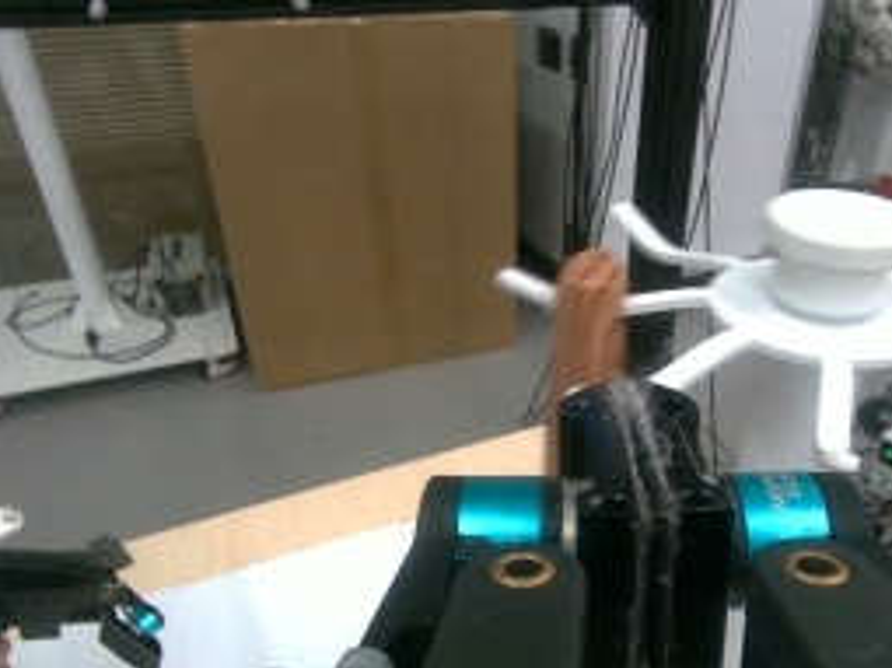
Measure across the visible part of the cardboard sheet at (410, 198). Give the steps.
Actual size: about 73.0 cm
Opposite edges: (219, 208), (516, 194)
Size in the image = sqrt((516 - 219)^2 + (208 - 194)^2) = 297 px
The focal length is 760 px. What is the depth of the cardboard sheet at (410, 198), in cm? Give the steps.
Depth = focal length * actual size / size in the image = 760 * 73.0 / 297 = 186.8 cm
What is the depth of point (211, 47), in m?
1.542
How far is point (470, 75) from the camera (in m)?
1.789
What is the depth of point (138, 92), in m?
2.091
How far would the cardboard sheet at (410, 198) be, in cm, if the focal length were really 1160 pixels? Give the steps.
Depth = focal length * actual size / size in the image = 1160 * 73.0 / 297 = 285.1 cm
